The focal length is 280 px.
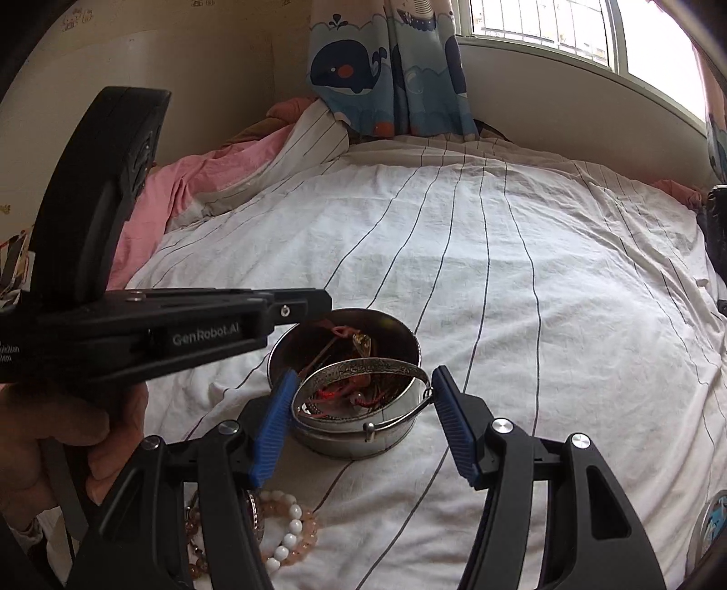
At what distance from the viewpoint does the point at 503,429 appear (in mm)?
70

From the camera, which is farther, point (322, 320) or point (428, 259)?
point (428, 259)

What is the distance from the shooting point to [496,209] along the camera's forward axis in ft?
1.448

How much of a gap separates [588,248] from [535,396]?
1.105ft

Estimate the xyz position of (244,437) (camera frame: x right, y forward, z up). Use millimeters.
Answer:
(-37, 73, -40)

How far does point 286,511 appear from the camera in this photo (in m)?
0.129

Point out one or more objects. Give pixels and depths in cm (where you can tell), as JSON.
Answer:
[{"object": "tin", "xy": [346, 400], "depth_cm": 16.8}, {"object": "amber bead bracelet", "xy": [199, 558]}, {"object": "striped bed sheet", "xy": [500, 272], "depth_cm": 28.4}, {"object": "silver bangle", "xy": [359, 377]}]

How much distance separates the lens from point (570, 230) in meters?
0.383

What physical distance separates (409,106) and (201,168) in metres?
0.631

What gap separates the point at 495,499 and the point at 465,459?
0.071 ft

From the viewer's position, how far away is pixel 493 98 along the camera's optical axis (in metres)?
0.667

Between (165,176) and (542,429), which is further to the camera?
(165,176)

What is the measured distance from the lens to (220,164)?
47.1cm

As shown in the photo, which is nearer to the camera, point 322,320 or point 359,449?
point 359,449

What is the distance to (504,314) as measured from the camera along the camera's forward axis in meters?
0.233

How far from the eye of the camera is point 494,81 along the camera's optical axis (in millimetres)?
626

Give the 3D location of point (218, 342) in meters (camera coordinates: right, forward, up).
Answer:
(-0.041, 0.070, -0.011)

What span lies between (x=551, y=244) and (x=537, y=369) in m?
0.249
